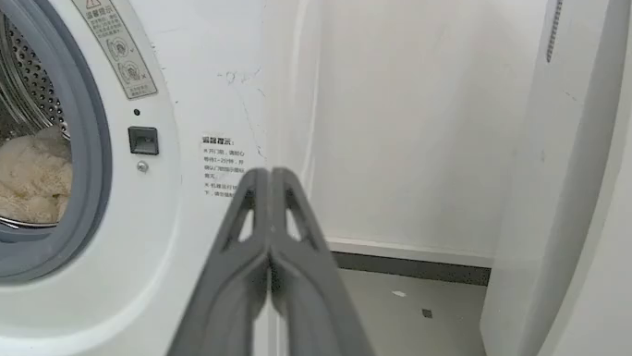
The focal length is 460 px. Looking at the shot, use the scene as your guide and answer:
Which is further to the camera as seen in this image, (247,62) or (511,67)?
(511,67)

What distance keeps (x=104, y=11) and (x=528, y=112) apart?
0.536 m

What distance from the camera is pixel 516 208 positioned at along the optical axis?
665mm

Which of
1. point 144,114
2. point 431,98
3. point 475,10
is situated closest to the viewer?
point 144,114

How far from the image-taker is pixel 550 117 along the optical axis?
56.1 cm

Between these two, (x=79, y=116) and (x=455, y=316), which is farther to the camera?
(x=455, y=316)

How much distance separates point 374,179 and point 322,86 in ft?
0.678

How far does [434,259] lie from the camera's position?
944 mm

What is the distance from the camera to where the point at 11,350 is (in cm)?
44.1

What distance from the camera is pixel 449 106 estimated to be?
802 millimetres

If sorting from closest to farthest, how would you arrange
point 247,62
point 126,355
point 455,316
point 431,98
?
point 247,62 < point 126,355 < point 431,98 < point 455,316

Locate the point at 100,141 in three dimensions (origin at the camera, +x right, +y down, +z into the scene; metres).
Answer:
(-0.170, -0.028, 0.339)

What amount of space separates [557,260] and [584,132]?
16.1 cm

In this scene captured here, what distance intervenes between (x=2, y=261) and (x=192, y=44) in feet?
1.009

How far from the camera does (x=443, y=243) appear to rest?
3.040 ft

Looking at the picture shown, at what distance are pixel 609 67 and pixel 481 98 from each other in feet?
1.094

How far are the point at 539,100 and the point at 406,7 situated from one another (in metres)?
0.261

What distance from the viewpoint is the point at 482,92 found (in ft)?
2.571

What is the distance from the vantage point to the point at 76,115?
323mm

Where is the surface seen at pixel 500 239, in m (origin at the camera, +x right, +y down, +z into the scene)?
(0.274, 0.092, 0.723)

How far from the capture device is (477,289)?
957 mm

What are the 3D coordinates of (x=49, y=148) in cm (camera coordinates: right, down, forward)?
(-34.0, -3.7, 54.1)

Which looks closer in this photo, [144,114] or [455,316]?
[144,114]
